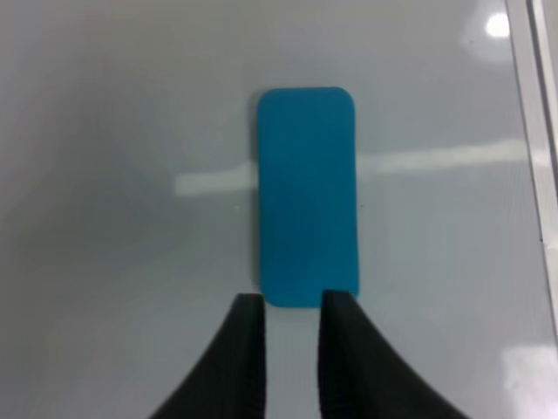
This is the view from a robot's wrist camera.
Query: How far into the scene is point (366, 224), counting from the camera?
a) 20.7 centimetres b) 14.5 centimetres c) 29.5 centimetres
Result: c) 29.5 centimetres
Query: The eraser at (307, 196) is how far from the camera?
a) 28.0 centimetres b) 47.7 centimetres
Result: a) 28.0 centimetres
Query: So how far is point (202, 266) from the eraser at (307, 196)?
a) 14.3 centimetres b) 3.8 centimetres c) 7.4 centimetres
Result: c) 7.4 centimetres
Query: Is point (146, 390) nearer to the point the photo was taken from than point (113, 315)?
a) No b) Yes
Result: a) No
